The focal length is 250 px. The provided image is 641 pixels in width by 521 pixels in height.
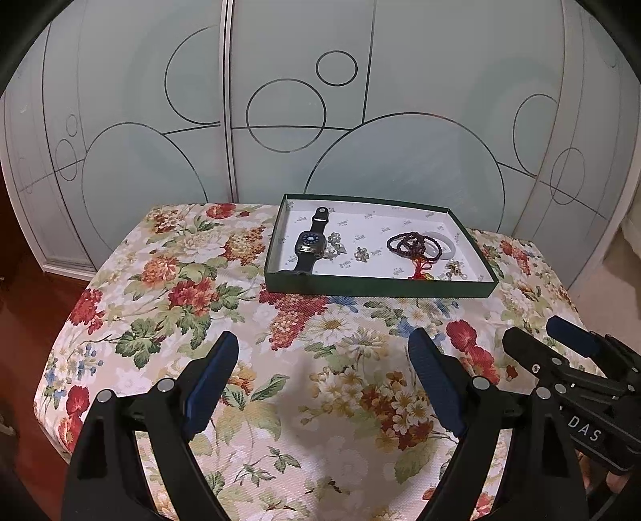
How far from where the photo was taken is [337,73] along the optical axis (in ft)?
1.069

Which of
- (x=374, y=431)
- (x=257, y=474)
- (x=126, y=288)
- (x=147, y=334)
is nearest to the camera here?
(x=257, y=474)

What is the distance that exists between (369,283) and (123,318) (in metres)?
0.329

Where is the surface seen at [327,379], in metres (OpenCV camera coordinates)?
(0.004, 0.109, 0.224)

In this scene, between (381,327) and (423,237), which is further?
(423,237)

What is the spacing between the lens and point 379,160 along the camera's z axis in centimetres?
43.7

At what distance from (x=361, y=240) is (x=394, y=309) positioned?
143mm

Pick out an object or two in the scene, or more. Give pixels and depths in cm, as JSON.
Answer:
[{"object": "black smartwatch", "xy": [311, 245], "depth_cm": 34.8}, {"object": "flowered cloth", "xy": [168, 281], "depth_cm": 30.0}, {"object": "shallow green tray", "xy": [381, 287], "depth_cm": 29.3}]

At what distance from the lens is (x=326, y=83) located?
13.38 inches

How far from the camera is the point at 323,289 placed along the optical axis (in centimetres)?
29.5

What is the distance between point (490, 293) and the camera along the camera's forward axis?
1.015 ft

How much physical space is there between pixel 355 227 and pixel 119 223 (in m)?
0.683

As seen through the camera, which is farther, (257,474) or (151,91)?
(151,91)

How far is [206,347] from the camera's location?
9.26 inches

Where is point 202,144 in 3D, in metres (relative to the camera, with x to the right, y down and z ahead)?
(-0.247, -0.256, 0.414)

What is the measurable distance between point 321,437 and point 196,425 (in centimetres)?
15.8

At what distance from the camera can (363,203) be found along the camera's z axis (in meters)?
0.440

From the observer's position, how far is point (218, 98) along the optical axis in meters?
0.351
